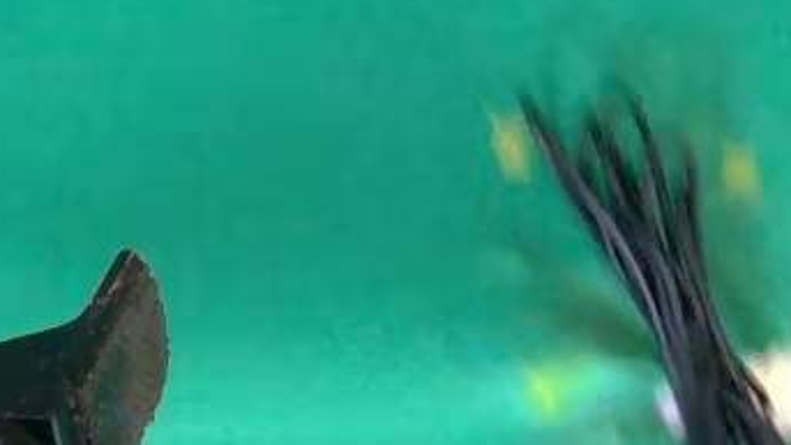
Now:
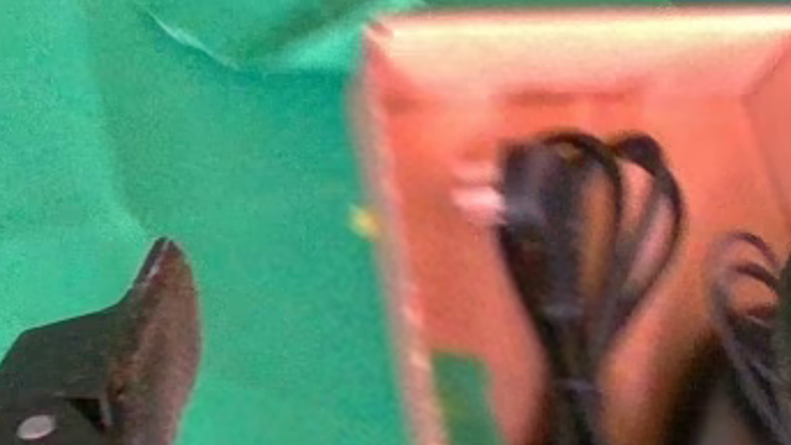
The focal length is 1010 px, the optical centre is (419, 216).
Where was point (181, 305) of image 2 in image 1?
on the gripper
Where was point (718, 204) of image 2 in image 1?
out of view
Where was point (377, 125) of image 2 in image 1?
out of view
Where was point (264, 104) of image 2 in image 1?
out of view
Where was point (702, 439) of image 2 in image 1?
out of view
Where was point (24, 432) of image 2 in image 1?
on the gripper
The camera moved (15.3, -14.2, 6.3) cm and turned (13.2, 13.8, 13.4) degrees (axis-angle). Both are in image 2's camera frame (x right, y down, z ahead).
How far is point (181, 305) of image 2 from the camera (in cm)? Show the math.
Same point in image 1: it moves with the camera, so can't triangulate
Depth: about 13.7 cm
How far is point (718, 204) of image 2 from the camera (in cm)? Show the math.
Same point in image 1: out of view, so can't triangulate
Depth: about 41.8 cm
